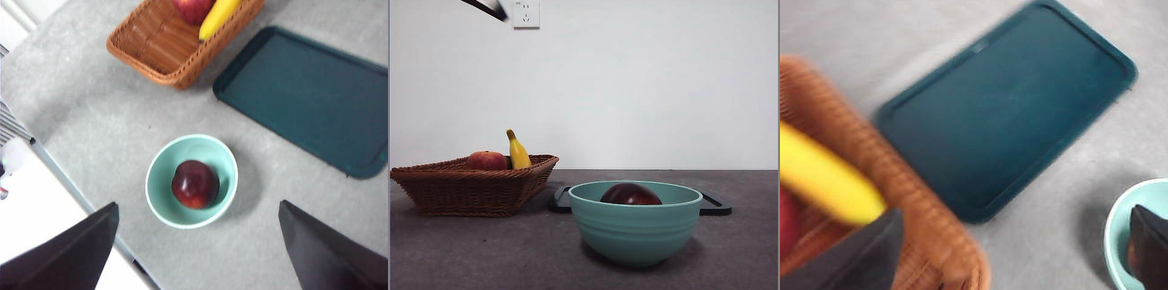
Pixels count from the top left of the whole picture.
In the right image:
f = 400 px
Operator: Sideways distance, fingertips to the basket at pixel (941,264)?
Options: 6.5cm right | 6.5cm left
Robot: 6.5cm left
